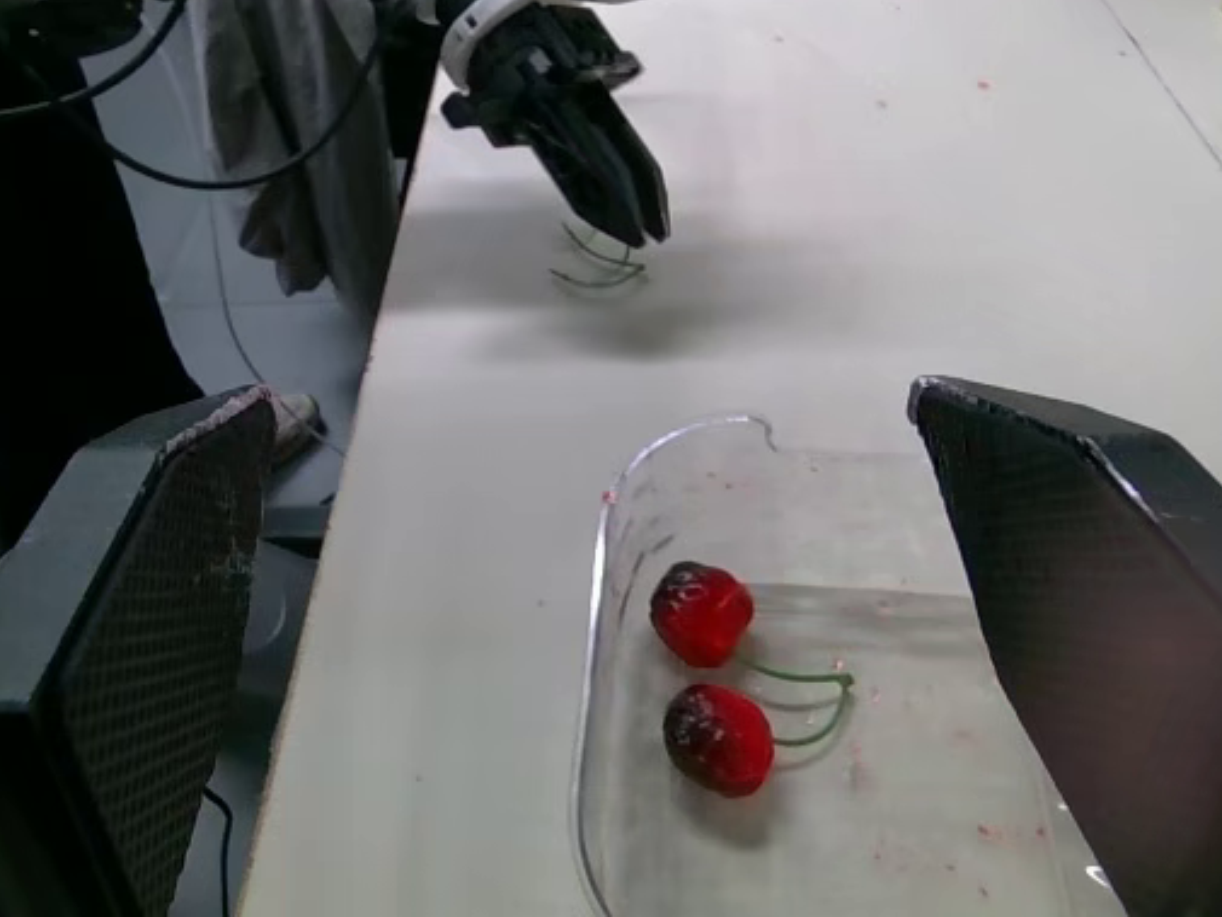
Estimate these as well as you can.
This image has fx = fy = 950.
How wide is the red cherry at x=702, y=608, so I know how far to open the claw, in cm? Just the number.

3.0

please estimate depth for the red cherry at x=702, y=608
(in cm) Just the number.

29.4

